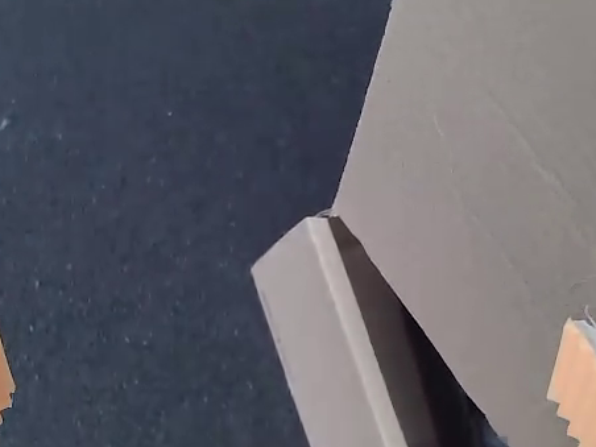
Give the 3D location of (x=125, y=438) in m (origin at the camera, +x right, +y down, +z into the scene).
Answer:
(-0.061, 0.077, 0.245)

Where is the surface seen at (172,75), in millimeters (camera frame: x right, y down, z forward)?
(-50, -58, 279)

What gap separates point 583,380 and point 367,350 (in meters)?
0.073

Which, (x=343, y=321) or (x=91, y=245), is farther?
(x=91, y=245)

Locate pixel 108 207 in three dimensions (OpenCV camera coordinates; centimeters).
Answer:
(-7.0, -0.6, 26.2)

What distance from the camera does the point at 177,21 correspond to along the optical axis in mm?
285

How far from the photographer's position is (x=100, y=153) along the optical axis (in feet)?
0.871

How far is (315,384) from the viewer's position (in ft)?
0.742

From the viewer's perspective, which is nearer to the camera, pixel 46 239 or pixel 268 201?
pixel 46 239

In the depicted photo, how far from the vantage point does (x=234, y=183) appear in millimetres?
276

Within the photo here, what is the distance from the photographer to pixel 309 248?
0.616 feet

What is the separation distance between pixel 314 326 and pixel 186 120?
0.109 metres

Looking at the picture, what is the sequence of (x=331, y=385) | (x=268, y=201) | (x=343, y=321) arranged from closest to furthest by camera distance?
(x=343, y=321) → (x=331, y=385) → (x=268, y=201)

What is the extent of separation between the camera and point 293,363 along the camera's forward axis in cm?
24.6

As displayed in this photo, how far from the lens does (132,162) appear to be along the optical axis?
0.268 meters

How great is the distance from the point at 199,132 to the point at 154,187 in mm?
28

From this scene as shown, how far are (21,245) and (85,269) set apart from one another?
2.6 centimetres

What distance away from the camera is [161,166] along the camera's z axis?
270 mm

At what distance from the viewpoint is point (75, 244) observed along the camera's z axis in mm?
256

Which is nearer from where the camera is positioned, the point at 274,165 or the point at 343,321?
the point at 343,321

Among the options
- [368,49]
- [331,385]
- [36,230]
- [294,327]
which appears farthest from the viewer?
[368,49]

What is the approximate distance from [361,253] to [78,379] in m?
0.120

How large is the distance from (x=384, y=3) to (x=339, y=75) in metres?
0.046
